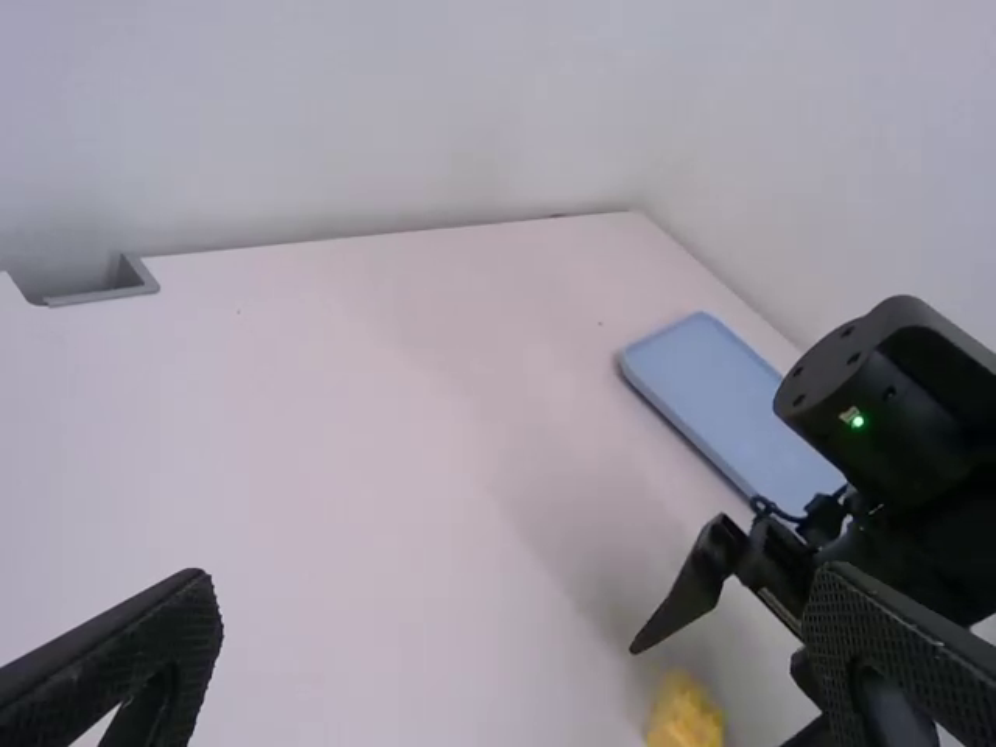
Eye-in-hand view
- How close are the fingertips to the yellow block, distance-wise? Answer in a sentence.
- Distance is 27.8 cm.
